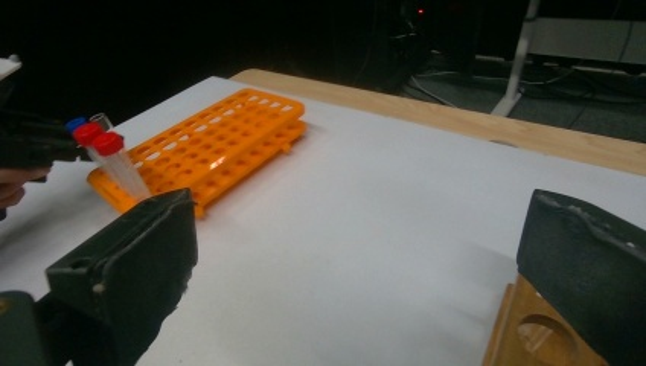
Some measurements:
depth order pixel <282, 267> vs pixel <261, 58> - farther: pixel <261, 58>
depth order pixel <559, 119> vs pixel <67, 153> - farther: pixel <559, 119>
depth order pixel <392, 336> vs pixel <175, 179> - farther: pixel <175, 179>
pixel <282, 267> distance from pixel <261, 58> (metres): 1.549
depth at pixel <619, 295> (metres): 0.061
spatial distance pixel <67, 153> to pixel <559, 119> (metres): 1.746
